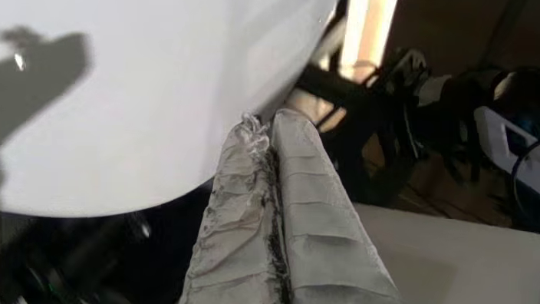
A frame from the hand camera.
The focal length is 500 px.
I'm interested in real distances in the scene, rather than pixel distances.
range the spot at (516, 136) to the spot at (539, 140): 22 millimetres
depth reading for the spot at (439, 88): 647 millimetres
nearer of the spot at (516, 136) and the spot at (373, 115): the spot at (516, 136)
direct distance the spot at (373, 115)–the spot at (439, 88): 86 millimetres
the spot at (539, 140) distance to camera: 554 millimetres
